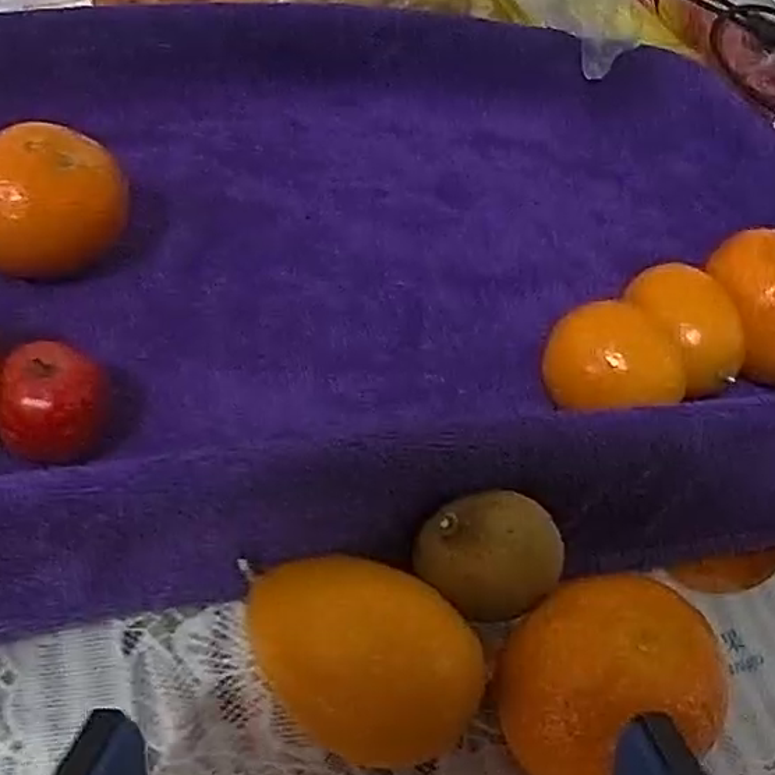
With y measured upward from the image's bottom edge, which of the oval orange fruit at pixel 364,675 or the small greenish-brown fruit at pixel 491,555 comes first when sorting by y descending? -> the small greenish-brown fruit
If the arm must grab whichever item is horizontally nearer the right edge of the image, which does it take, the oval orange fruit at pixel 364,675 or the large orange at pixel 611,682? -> the large orange
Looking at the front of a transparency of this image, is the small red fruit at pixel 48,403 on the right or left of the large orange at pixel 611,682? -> left
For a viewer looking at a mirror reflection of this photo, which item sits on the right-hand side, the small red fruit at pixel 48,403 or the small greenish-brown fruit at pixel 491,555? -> the small red fruit
